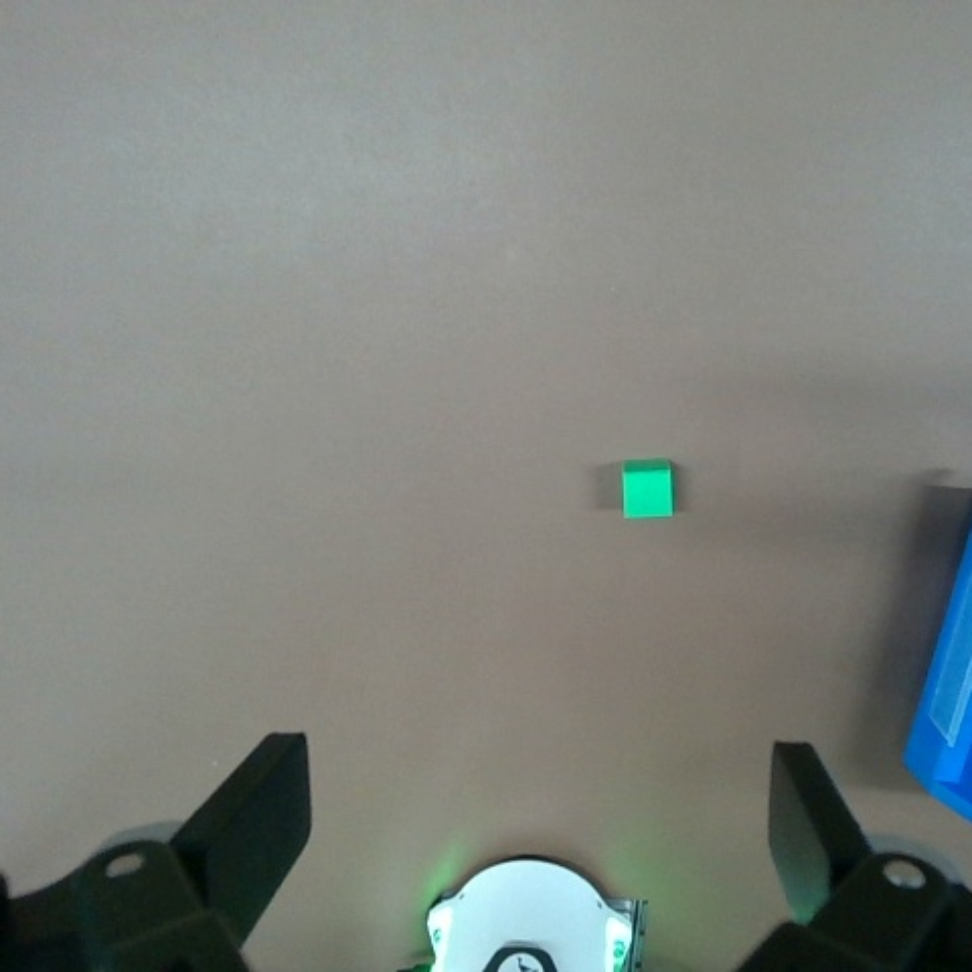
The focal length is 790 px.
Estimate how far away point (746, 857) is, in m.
0.69
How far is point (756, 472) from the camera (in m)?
0.59
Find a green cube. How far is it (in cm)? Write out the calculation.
Position in the image: (649, 476)
Endpoints: (648, 460), (648, 517)
Size in pixels = 517 - 460 = 57 px
Real size: about 4.2 cm
Distance = focal length * real size / size in pixels = 790 * 4.2 / 57 = 58.2 cm
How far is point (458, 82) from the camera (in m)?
0.53
